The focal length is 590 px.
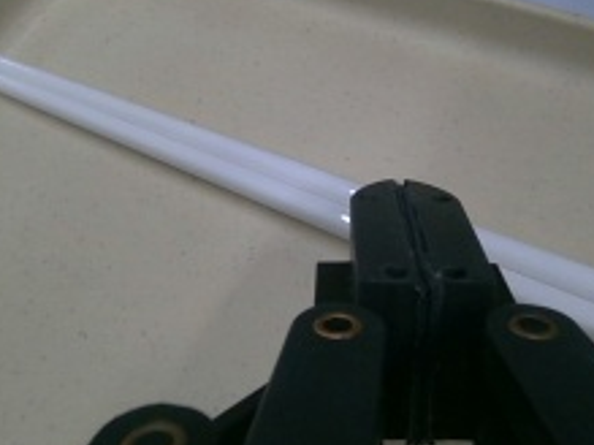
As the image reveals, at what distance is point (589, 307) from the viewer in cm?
10.6

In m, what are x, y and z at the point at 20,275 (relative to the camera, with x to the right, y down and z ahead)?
(-0.052, 0.010, 0.117)

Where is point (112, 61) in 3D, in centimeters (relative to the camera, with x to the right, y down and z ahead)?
(-4.2, -3.7, 13.8)

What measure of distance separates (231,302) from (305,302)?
14 millimetres

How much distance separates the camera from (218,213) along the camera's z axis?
0.393ft

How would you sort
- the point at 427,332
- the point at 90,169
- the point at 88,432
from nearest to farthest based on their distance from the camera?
the point at 427,332
the point at 88,432
the point at 90,169

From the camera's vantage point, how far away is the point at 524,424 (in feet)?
0.177

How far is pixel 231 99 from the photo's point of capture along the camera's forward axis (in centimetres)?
13.1

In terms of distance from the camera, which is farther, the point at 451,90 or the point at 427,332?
the point at 451,90

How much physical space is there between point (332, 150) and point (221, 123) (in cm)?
2.5

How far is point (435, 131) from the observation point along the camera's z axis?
125 mm

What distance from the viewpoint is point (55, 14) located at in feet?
0.476

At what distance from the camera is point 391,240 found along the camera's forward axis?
0.252ft

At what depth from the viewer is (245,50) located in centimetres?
13.7

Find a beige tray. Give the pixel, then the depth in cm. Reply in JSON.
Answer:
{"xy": [9, 321], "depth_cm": 11.3}

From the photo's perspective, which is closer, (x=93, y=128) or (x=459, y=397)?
(x=459, y=397)

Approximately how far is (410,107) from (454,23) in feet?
0.083

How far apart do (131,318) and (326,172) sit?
0.047 m
